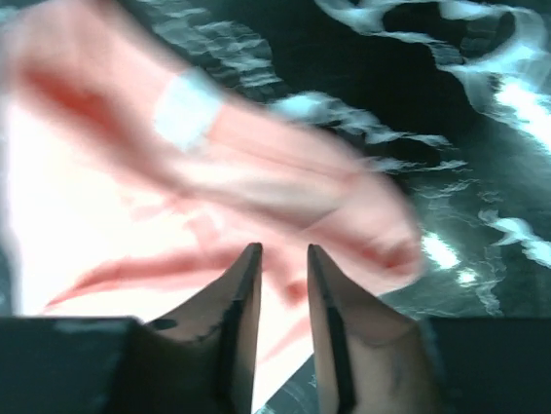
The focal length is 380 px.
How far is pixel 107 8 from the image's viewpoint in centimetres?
17.7

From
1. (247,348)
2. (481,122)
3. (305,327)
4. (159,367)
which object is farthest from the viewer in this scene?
(305,327)

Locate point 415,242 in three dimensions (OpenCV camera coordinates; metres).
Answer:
(0.059, 0.015, 0.159)

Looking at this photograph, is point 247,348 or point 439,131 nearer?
point 247,348

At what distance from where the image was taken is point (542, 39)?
0.116 m

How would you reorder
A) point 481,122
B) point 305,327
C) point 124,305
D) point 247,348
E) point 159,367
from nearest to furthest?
point 159,367
point 247,348
point 481,122
point 305,327
point 124,305

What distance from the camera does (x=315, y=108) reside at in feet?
0.519

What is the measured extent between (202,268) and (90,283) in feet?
0.299

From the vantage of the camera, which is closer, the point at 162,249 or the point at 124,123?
the point at 124,123

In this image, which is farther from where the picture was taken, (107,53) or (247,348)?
(107,53)

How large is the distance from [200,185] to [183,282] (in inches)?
2.56

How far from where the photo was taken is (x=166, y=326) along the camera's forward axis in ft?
0.240

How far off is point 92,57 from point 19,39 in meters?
0.030

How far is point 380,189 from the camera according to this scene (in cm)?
15.6

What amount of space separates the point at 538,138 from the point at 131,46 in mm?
175

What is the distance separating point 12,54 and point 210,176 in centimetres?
10.3

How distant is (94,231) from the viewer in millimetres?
229

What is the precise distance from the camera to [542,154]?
0.131 metres

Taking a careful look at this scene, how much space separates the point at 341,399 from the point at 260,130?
0.121 m

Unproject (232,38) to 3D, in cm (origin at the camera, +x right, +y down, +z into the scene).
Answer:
(-1.8, -7.1, 15.9)

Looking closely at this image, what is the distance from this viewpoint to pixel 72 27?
0.172 meters

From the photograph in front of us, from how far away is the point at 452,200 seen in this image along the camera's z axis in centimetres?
15.2

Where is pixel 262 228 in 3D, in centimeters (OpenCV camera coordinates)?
(-0.6, 1.0, 18.5)
